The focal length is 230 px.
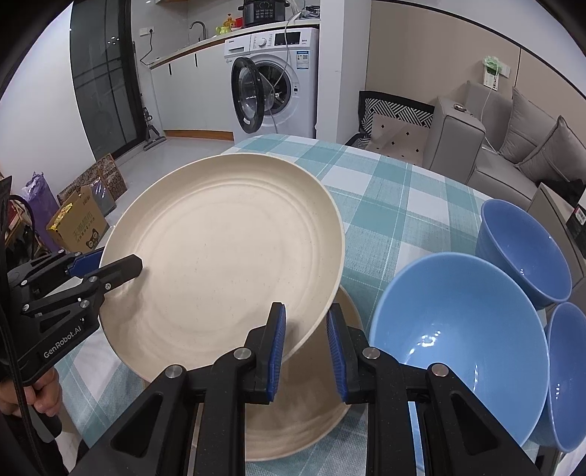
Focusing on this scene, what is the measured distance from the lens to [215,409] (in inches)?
1.84

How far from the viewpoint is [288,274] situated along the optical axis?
0.500 ft

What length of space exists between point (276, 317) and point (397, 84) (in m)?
1.73

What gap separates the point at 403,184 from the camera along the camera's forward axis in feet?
1.24

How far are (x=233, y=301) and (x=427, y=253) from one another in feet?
0.82

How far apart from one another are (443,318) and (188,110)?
7.371 feet

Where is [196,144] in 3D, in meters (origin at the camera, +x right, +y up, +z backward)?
(-0.860, 0.838, -1.775)

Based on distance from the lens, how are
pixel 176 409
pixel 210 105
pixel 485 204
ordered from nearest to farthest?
1. pixel 176 409
2. pixel 485 204
3. pixel 210 105

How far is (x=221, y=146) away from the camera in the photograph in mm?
1658

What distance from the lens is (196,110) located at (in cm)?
164.8

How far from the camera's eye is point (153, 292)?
154mm

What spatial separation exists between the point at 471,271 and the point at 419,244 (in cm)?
13.0

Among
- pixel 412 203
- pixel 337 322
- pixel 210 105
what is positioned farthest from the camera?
pixel 210 105

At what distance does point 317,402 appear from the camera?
0.457 ft

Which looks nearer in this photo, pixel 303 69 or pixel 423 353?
pixel 423 353

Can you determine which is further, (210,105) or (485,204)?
(210,105)

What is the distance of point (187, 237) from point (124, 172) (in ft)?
6.95

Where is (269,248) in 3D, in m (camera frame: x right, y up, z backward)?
(-0.017, -0.008, -0.167)

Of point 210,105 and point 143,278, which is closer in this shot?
point 143,278

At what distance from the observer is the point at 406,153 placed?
4.885ft

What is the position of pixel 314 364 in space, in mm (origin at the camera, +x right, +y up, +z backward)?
(17, -102, -164)

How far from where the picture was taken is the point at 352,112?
1296 millimetres

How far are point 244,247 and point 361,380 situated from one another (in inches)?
5.04
